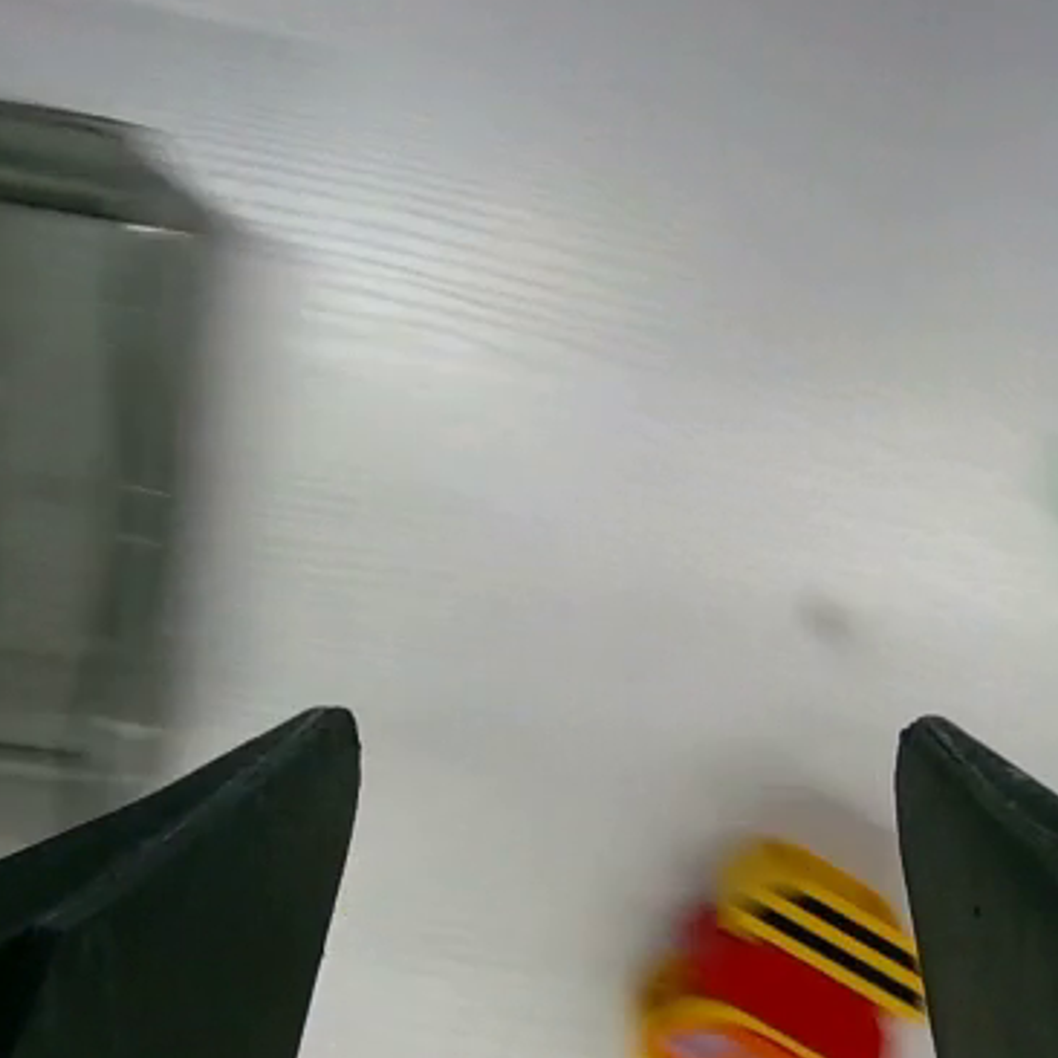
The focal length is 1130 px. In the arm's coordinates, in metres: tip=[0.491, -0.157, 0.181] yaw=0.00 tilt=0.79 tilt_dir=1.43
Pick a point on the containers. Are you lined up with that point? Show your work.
Containers: at (10, 562)
Where the gripper would land if it went straight down: (554, 612)
Offset right in the image: about -0.139 m
Offset up in the image: about 0.014 m
Image right, in the arm's axes = (cos(yaw), sin(yaw)) = (cos(0.00), sin(0.00)) = (1.000, 0.000)
Image up, in the arm's axes = (-sin(yaw), cos(yaw)) = (0.000, 1.000)
Move = offset right * image right + offset up * image up = -0.139 * (1.000, 0.000) + 0.014 * (0.000, 1.000) = (-0.139, 0.014) m
New position = tip + move = (0.491, -0.157) + (-0.139, 0.014) = (0.352, -0.143) m
Distance to move = sqrt((-0.139)^2 + 0.014^2) = 0.140 m
Lined up (within 0.02 m)? 0.140 >= 0.02, so no
